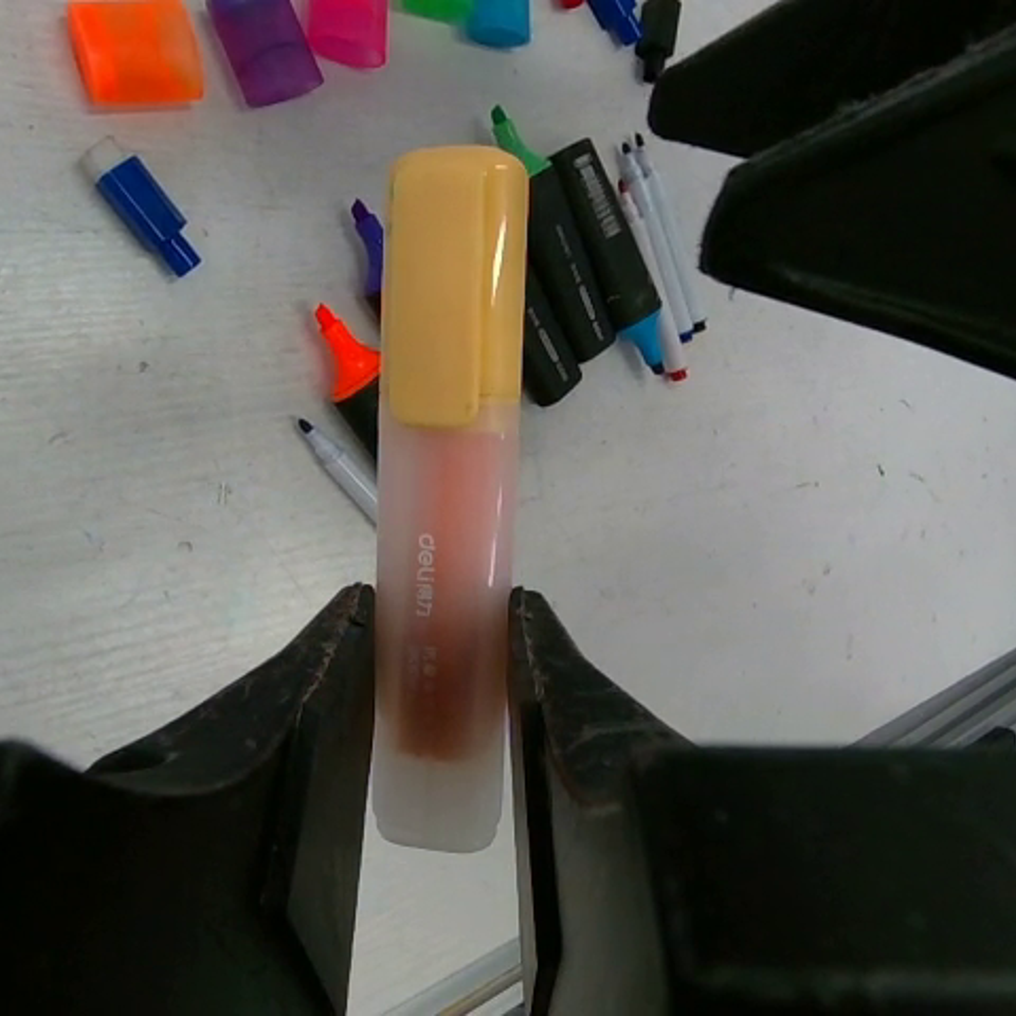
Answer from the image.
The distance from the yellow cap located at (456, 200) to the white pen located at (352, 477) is 16.6 cm.
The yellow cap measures 2.2 cm across.
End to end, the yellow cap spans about 4.3 cm.
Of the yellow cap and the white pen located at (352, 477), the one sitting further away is the white pen.
